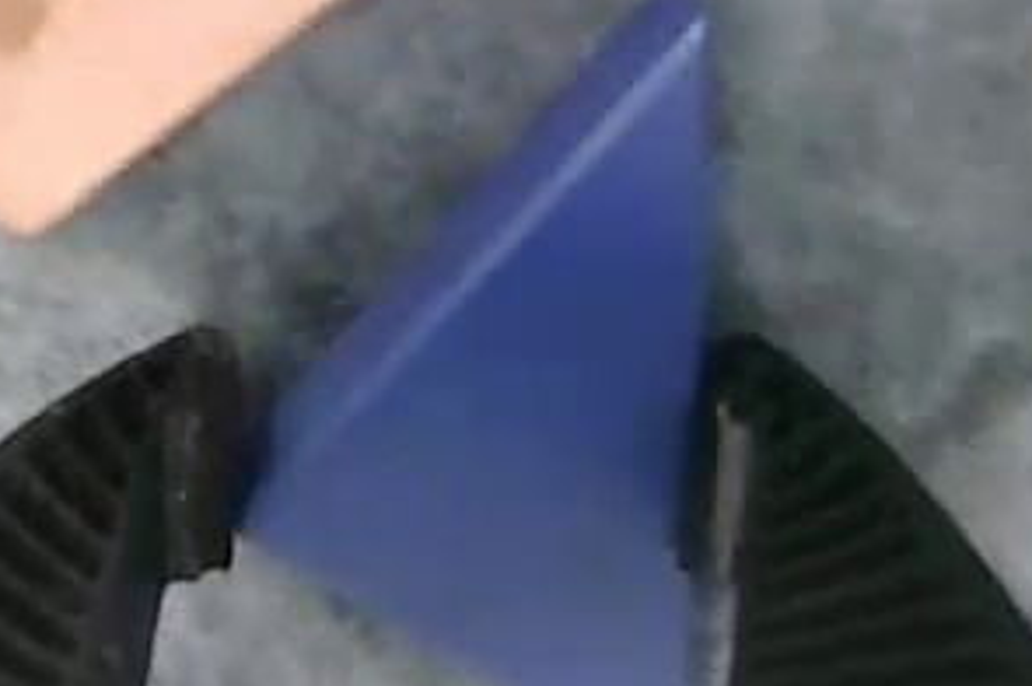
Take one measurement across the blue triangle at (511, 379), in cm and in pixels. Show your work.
Physical size ≈ 2.8 cm
Opposite edges: (312, 371), (693, 387)
Size in pixels = √((693 − 312)² + (387 − 371)²) = 381 px
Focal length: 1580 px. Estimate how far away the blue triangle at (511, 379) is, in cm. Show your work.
Depth = focal length × physical size / size in pixels = 1580 × 2.8 / 381 = 11.6 cm
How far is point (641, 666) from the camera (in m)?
0.124
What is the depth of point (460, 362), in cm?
11.2
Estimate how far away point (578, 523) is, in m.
0.119
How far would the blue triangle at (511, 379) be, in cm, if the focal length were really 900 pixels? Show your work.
Depth = focal length × physical size / size in pixels = 900 × 2.8 / 381 = 6.6 cm
